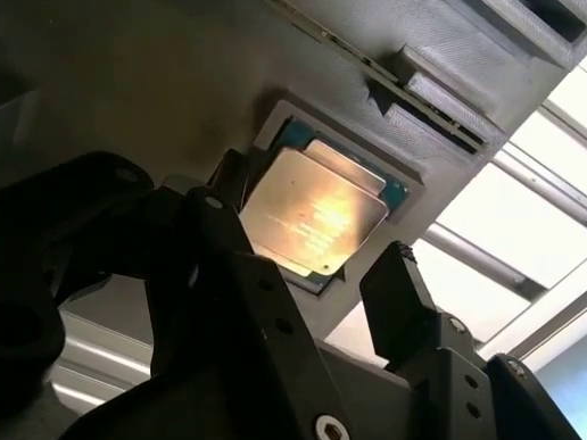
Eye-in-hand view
Roughly how far is the cpu seen at [312, 216] from the grey fixture plate seen at [274, 55] in the actual scene, in cm? Tell me briefly.
About 5.2 centimeters apart.

Roughly how far is pixel [469, 151] from pixel [354, 140] in the actual scene, in cm? Tell me briefly.
About 3.8 centimeters apart.

Roughly how far is pixel [560, 428] from pixel [117, 59] in the actual scene, in cm? Tell me briefly.
About 15.3 centimeters apart.

Roughly how far is pixel [403, 403] from pixel [261, 335] in the actual scene, in cm? Tell me briefly.
About 3.4 centimeters apart.

Compare the depth of pixel [354, 140] and pixel [469, 151]. Which is farther? Tell me briefly.
Pixel [354, 140] is the more distant one.

what is distance of the grey fixture plate seen at [274, 55] to the camera
I need it in cm. Tell me briefly.
14.0 centimeters.

Which is the far one, pixel [560, 428] or pixel [117, 59]? Tell me briefly.
That's pixel [117, 59].

I'd like the distance from the camera to the cpu seen at [312, 216]. I need it in cm. Tell me briefly.
Depth: 15.0 centimeters.

